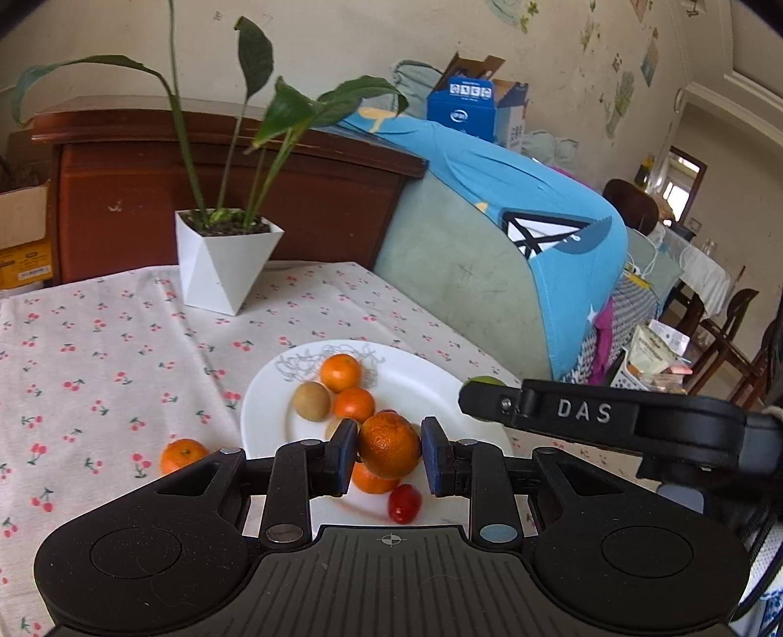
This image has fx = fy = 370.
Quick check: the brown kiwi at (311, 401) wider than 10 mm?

Yes.

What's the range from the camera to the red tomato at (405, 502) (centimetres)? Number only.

19.5

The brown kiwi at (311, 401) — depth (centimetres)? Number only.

23.9

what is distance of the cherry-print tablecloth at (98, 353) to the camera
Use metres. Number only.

0.219

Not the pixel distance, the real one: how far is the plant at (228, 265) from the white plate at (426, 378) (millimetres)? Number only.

203

